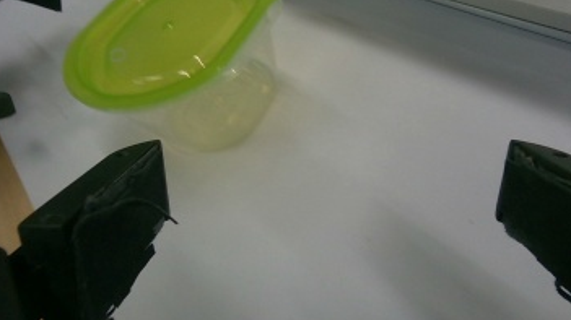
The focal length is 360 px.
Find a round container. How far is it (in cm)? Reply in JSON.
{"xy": [169, 60], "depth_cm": 15.3}
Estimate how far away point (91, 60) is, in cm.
16.6
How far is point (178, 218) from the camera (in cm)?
18.0
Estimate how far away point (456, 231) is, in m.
0.140
